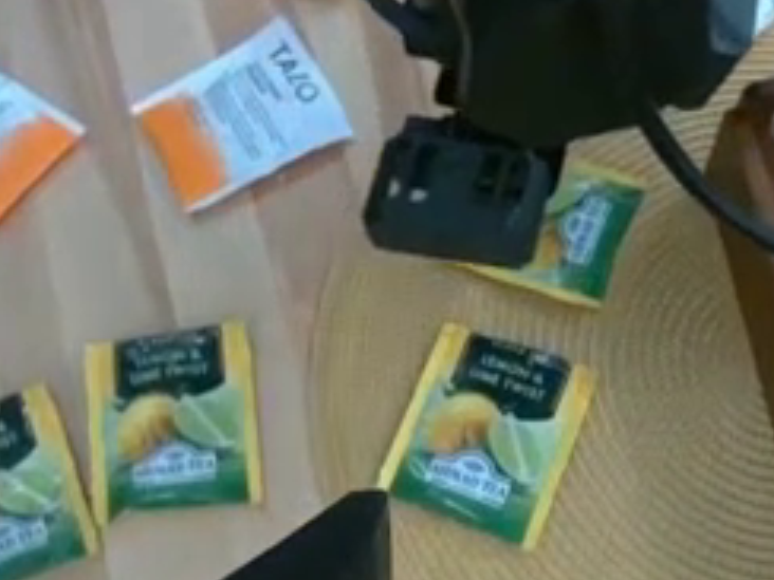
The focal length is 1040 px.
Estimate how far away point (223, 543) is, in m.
0.393
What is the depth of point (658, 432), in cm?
40.8
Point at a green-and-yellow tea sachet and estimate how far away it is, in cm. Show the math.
Pixel: (499, 404)
Endpoints: (455, 517), (519, 348)
Apparent span = sqrt((519 - 455)^2 + (517 - 348)^2) = 181 px
Actual span: about 7.2 cm
Distance = focal length * actual span / apparent span = 1040 * 7.2 / 181 = 41.4 cm
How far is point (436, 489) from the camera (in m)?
0.395
